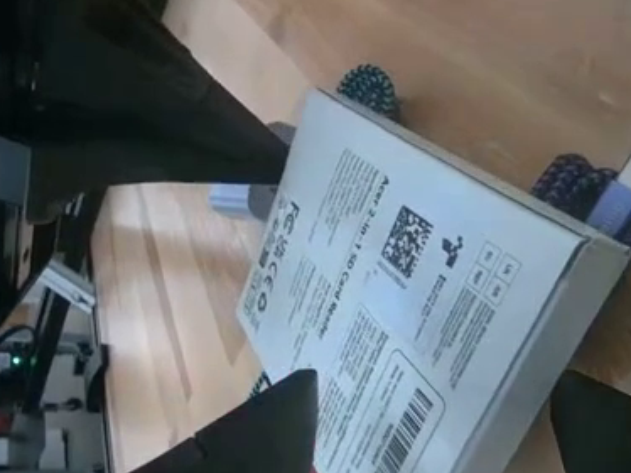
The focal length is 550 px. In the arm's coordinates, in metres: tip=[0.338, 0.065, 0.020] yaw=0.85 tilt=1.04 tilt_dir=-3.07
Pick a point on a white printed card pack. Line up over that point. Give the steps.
White printed card pack: at (417, 328)
Spot straight below the gripper: (438, 390)
Offset right in the image: about -0.003 m
Offset up in the image: about 0.012 m
Image right, in the arm's axes = (cos(yaw), sin(yaw)) = (cos(0.85), sin(0.85)) = (0.660, 0.751)
Image up, in the arm's axes = (-sin(yaw), cos(yaw)) = (-0.751, 0.660)
Move = offset right * image right + offset up * image up = -0.003 * (0.660, 0.751) + 0.012 * (-0.751, 0.660) = (-0.011, 0.006) m
New position = tip + move = (0.338, 0.065) + (-0.011, 0.006) = (0.327, 0.071) m
Distance to move = sqrt((-0.011)^2 + 0.006^2) = 0.013 m
Lined up before the move (within 0.02 m)? 0.013 < 0.02, so yes
